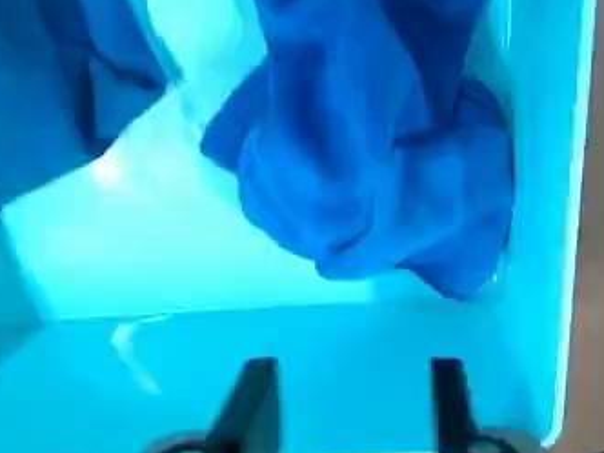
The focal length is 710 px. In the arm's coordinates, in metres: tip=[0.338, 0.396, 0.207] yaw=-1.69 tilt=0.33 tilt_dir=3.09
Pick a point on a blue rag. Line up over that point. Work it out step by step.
Blue rag: pixel (368, 155)
Going straight down, the gripper lands at: (368, 127)
Offset right in the picture ≈ 0.000 m
Offset up in the picture ≈ -0.012 m
Picture right, in the arm's axes = (cos(yaw), sin(yaw)) = (cos(-1.69), sin(-1.69)) = (-0.119, -0.993)
Picture up, in the arm's axes = (-sin(yaw), cos(yaw)) = (0.993, -0.119)
Move = offset right × picture right + offset up × picture up = 0.000 × (-0.119, -0.993) + (-0.012) × (0.993, -0.119) = (-0.012, 0.001) m
Goal = tip + move = (0.338, 0.396) + (-0.012, 0.001) = (0.326, 0.397) m
Distance to move = √((-0.012)² + 0.001²) = 0.012 m
Lined up to begin with (within 0.02 m)? 0.012 < 0.02, so yes
